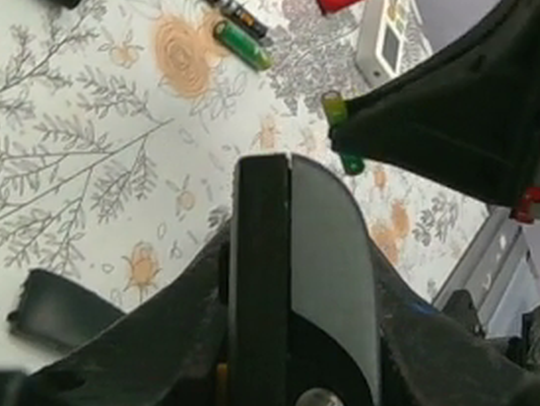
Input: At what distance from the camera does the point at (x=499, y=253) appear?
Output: 73.9 centimeters
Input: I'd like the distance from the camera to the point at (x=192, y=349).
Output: 8.7 centimeters
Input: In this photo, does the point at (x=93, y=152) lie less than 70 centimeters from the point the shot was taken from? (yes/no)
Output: yes
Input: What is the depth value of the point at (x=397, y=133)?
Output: 32.9 centimeters
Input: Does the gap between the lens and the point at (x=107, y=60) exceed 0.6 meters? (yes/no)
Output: no
